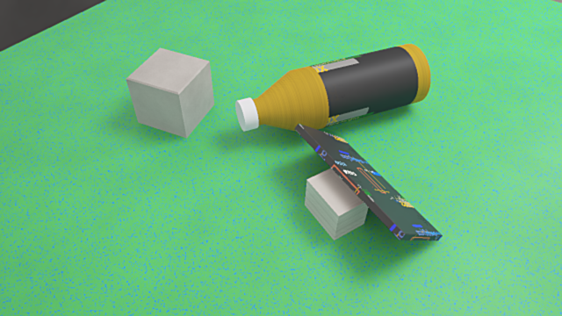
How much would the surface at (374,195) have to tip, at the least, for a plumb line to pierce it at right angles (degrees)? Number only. 39
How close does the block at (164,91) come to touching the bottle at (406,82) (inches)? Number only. 1.6
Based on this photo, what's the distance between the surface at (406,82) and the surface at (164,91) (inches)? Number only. 9.2
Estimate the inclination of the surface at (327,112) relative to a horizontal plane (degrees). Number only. 81
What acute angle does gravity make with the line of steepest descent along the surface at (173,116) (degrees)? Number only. 0
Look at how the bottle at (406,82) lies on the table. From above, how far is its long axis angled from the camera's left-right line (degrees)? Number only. 22
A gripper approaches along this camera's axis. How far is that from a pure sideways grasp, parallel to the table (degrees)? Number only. 47
